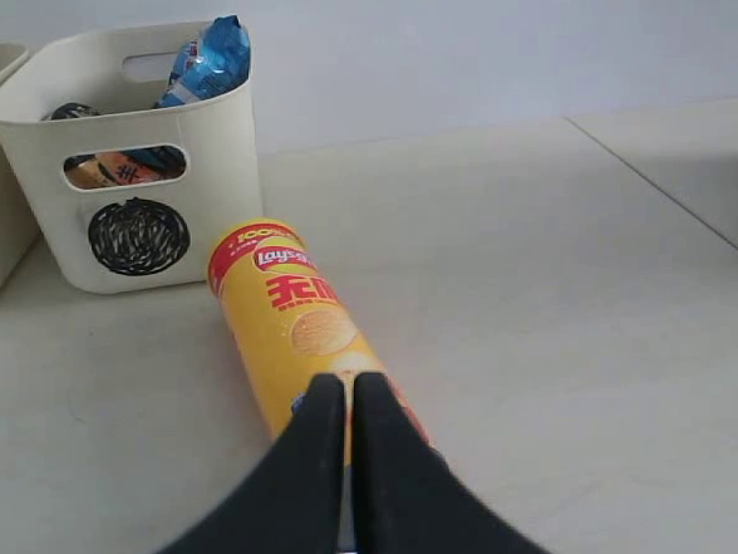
Query: Looking at this photo, what's the depth of the spot at pixel (0, 86), in cm?
Result: about 47.5 centimeters
Query: Given the spot at pixel (113, 341) and the spot at pixel (660, 534), return the one farther from the camera.
Result: the spot at pixel (113, 341)
Query: Which one is more in the foreground, the spot at pixel (521, 357) or the spot at pixel (257, 332)?
Result: the spot at pixel (257, 332)
Query: Has the spot at pixel (433, 537) got more than 4.3 centimeters of space between it and the camera? Reply YES or NO.
Result: YES
